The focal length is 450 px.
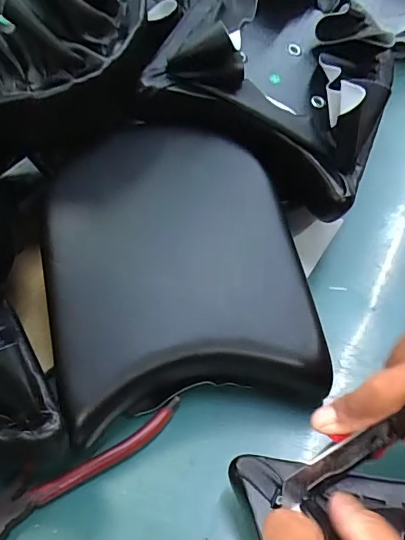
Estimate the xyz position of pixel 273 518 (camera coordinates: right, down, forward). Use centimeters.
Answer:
(2.9, 10.1, 17.1)

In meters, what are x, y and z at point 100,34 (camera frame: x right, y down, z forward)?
(-0.065, -0.147, 0.308)

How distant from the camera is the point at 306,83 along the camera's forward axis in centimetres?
37.9

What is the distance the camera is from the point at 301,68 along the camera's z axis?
38.5 cm

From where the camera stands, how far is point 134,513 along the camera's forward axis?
0.249m

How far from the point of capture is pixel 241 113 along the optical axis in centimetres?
34.4

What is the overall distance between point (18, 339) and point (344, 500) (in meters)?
0.205

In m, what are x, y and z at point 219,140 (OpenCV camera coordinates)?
(0.012, -0.093, 0.348)

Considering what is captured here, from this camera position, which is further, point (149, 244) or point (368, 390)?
point (149, 244)

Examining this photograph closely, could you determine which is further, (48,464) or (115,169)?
(115,169)

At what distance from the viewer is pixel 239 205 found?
1.066 ft

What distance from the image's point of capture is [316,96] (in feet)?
1.218

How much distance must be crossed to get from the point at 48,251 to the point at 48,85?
0.332 ft

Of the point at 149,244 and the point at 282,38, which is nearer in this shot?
the point at 149,244

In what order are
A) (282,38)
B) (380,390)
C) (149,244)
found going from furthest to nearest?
(282,38), (149,244), (380,390)

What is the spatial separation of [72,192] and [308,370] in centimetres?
20.0

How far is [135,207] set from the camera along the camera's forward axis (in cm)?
32.3

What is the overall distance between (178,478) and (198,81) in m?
0.270

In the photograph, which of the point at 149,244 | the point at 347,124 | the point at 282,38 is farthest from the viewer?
the point at 282,38

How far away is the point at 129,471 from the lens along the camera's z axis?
268 millimetres

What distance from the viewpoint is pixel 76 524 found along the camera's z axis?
0.802 feet

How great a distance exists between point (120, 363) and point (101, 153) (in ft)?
0.522

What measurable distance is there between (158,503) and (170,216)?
7.46 inches
